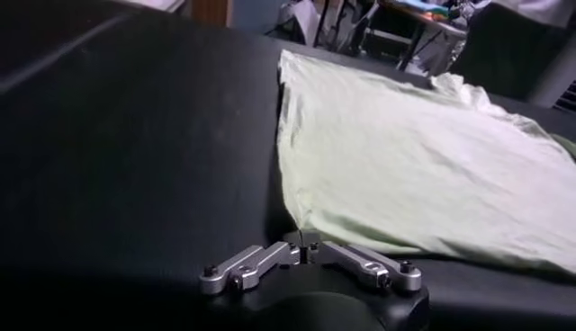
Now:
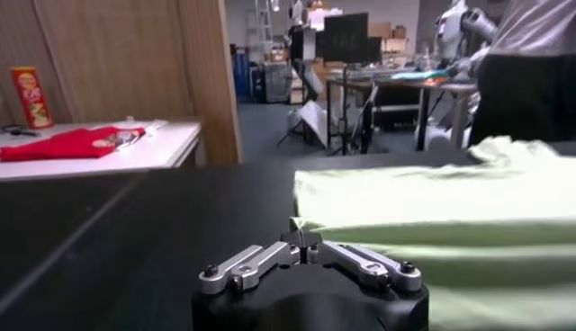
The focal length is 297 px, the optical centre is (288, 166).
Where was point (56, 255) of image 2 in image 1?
[66, 50]
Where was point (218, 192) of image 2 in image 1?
[211, 45]
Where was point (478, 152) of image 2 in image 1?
[435, 81]
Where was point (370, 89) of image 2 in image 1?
[370, 5]
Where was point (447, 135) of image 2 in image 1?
[424, 75]
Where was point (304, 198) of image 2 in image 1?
[286, 70]
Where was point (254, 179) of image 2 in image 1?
[244, 44]
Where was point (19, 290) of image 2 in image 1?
[41, 65]
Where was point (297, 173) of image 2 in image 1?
[283, 51]
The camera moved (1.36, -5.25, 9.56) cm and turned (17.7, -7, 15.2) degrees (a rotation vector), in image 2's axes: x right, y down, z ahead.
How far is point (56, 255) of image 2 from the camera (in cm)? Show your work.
Same point in image 1: (66, 50)
Lens distortion: small
With the camera's turn undone = (66, 50) rotated by (-17.7, 7, -15.2) degrees = (117, 201)
Shift in x = 117 - 56 = 61 px
Pixels from centre = 117 - 288 = -171 px
Depth = (focal length * move right - pixels from centre * move ahead) / shift = (297 * 1.36 - (-171) * 9.56) / 61 = (403.92 - (-1634.76)) / 61 = 2038.68 / 61 = 33.4 cm
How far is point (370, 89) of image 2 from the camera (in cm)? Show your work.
Same point in image 1: (370, 5)
Lens distortion: small
With the camera's turn undone = (370, 5) rotated by (-17.7, 7, -15.2) degrees = (368, 87)
Shift in x = 368 - 370 = -2 px, too small to triangulate
Estimated depth ≈ 222.9 cm
